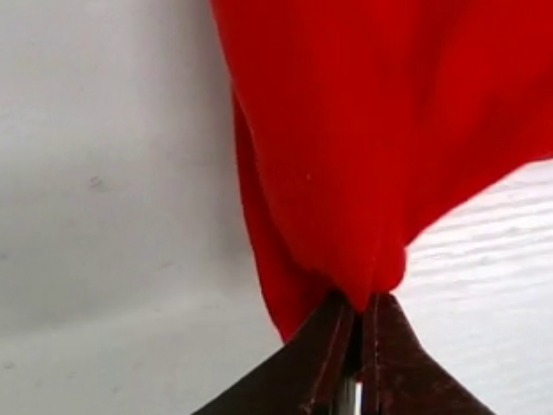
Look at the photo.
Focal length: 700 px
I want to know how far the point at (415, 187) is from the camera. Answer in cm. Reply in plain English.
About 17.4 cm from the camera.

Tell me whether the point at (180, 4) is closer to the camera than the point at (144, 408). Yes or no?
yes

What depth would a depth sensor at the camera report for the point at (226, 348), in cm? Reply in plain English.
About 18.6 cm.

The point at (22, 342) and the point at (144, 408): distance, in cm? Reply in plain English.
My estimate is 3.5 cm.

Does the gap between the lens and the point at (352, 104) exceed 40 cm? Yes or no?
no

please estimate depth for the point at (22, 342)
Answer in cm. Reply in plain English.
18.0 cm or so.

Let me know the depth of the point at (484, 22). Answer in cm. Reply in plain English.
Maybe 16.5 cm.

